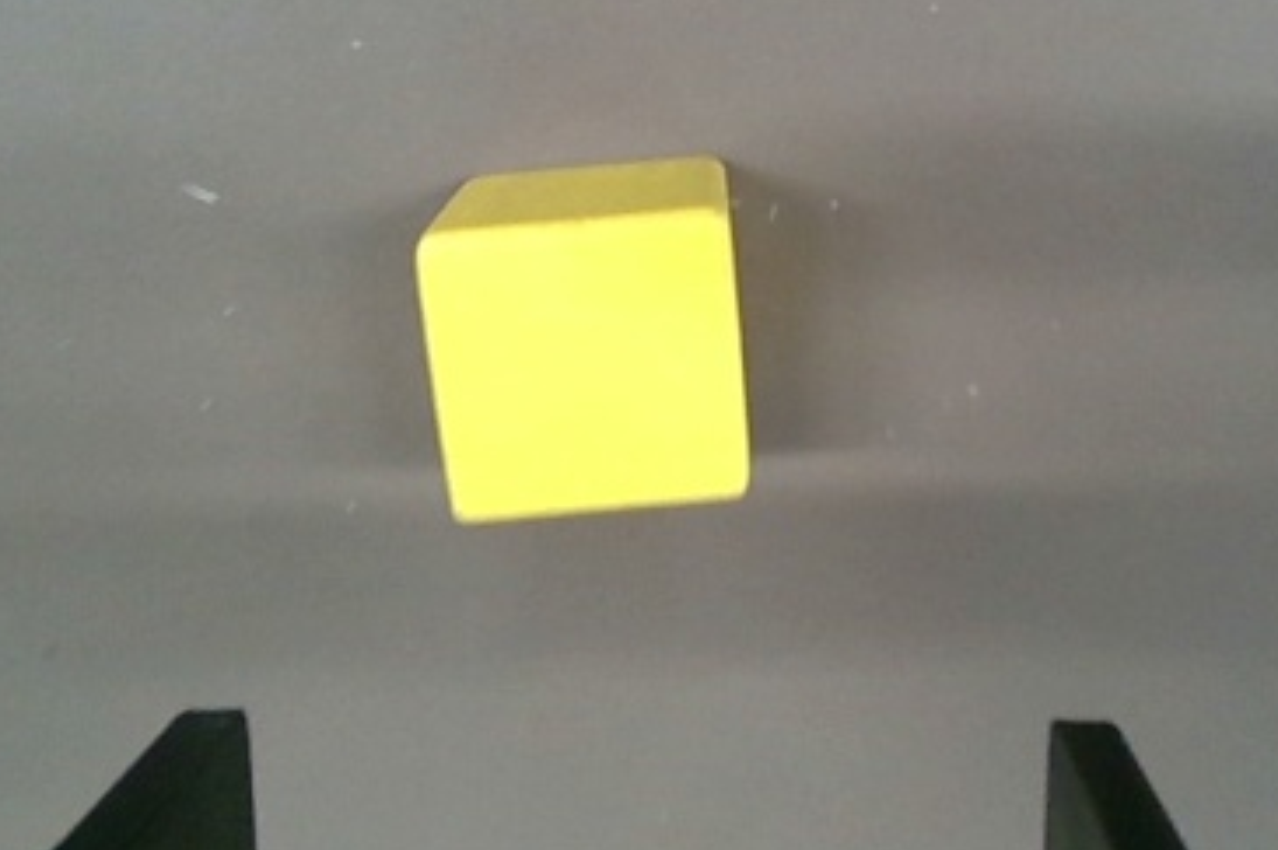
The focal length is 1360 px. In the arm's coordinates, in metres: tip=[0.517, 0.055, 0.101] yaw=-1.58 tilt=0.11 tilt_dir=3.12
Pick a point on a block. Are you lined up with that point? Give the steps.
Block: at (586, 341)
Spot straight below the gripper: (692, 437)
Offset right in the image ≈ -0.014 m
Offset up in the image ≈ 0.035 m
Image right, in the arm's axes = (cos(yaw), sin(yaw)) = (cos(-1.58), sin(-1.58)) = (-0.009, -1.000)
Image up, in the arm's axes = (-sin(yaw), cos(yaw)) = (1.000, -0.009)
Move = offset right · image right + offset up · image up = -0.014 · (-0.009, -1.000) + 0.035 · (1.000, -0.009) = (0.035, 0.014) m
Target = tip + move = (0.517, 0.055) + (0.035, 0.014) = (0.552, 0.069) m
Length of the move = √(0.035² + 0.014²) = 0.038 m
Lined up (within 0.02 m)? 0.038 ≥ 0.02, so no
